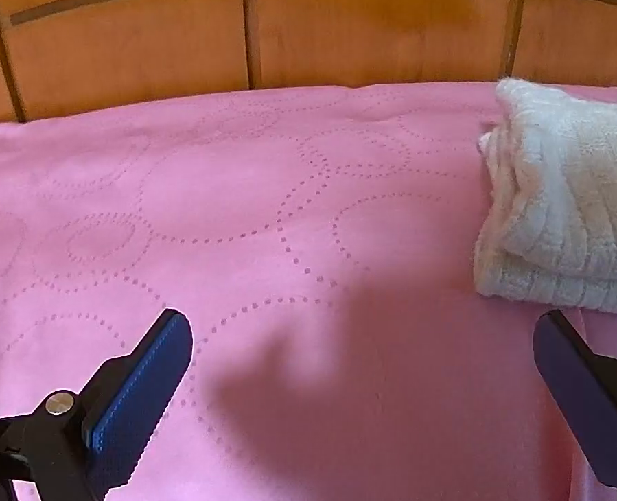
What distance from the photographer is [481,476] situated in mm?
148

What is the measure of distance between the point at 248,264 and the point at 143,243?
79mm

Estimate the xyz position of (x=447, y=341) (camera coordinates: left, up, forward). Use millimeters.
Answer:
(-68, -47, 201)

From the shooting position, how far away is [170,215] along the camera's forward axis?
11.43 inches

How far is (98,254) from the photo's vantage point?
264 mm

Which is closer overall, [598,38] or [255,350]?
[255,350]

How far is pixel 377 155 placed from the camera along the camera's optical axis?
0.339 m

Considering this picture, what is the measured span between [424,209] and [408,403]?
146mm

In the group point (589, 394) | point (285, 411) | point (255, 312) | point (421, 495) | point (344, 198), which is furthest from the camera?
point (344, 198)

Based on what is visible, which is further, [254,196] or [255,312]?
[254,196]

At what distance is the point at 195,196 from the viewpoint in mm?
304

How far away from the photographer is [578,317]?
195 mm

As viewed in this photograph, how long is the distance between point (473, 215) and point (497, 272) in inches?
3.46

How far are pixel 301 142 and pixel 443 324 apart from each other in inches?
8.47

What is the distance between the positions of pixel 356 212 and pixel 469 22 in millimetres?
380

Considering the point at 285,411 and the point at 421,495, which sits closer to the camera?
the point at 421,495

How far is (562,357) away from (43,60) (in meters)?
0.614

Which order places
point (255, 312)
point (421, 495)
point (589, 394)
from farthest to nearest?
point (255, 312) → point (421, 495) → point (589, 394)

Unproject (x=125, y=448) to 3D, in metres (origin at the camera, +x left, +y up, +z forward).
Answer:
(0.038, -0.041, 0.075)

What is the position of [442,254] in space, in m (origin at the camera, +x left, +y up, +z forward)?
(-0.080, -0.003, 0.247)

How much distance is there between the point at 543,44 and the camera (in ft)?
1.629

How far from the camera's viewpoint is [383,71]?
0.516 m

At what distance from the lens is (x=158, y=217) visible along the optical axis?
0.290m
